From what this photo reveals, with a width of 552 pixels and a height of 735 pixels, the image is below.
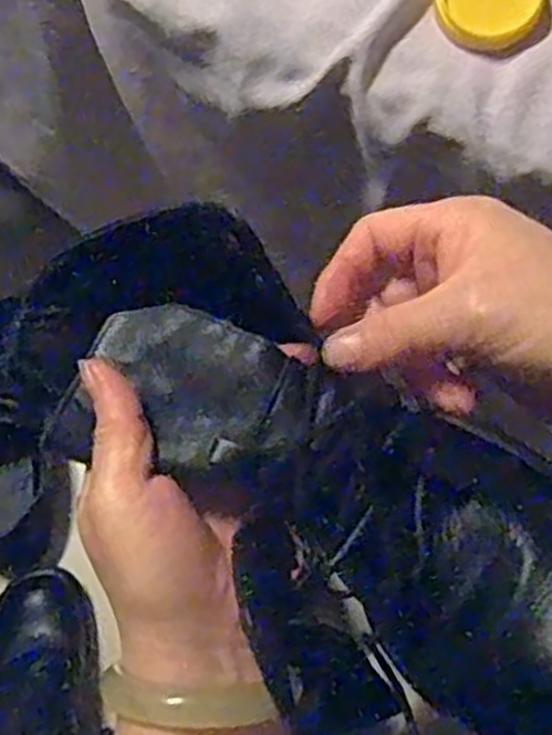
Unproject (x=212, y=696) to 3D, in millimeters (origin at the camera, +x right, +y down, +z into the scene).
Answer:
(-23, 116, 299)

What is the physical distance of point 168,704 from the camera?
0.973 feet

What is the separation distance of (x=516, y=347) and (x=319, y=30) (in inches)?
10.35

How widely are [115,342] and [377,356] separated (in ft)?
0.363

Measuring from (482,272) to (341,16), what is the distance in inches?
9.44

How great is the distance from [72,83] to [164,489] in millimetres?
369

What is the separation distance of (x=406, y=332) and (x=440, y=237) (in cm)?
3.8

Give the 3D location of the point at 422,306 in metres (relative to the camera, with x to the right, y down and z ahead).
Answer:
(0.049, -0.021, 0.284)

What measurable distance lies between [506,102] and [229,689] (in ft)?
1.046

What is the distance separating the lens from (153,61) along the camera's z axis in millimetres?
512

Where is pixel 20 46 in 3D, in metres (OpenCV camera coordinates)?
(-0.183, -0.230, 0.578)

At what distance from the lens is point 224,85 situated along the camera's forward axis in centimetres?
49.2

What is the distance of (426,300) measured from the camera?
11.17 inches

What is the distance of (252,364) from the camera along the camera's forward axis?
0.323 m

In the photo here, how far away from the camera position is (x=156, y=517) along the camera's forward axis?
0.992ft

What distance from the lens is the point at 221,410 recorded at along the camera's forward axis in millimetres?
323

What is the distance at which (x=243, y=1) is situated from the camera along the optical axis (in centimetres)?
46.2

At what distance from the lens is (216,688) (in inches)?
11.80
